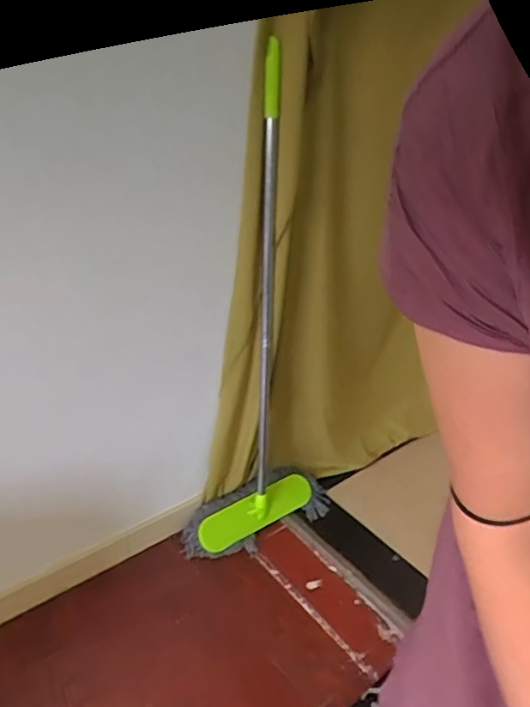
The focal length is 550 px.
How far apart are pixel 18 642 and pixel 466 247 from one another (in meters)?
1.356

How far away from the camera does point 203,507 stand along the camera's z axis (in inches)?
59.92

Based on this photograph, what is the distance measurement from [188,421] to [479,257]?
122.6 cm

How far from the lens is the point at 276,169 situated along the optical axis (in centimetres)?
111.6

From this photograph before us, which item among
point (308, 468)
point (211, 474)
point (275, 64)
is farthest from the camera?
point (308, 468)

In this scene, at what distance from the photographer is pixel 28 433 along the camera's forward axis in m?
1.047

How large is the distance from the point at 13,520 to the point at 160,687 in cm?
47.2

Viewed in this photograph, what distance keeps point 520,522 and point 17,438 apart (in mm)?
932

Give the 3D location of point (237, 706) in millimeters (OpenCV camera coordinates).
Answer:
(-57, 725, 1135)

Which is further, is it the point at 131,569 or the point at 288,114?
the point at 131,569

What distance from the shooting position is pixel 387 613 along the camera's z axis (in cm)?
133.9

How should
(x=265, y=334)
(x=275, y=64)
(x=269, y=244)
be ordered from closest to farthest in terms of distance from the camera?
(x=275, y=64)
(x=269, y=244)
(x=265, y=334)

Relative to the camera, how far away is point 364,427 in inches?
71.28

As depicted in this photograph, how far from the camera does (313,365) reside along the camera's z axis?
157.0 cm

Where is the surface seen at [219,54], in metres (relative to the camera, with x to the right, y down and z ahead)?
(-0.079, -0.527, 0.974)

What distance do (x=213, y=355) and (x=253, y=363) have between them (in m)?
0.130

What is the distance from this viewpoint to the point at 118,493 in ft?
4.424

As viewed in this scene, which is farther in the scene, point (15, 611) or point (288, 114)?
point (15, 611)

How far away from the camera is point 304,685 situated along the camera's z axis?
1.184m

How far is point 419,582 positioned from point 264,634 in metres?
0.482

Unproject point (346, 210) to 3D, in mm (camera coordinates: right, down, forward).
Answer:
(197, -347, 1344)

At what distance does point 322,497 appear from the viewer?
166.7 centimetres

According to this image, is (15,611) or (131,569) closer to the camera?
(15,611)
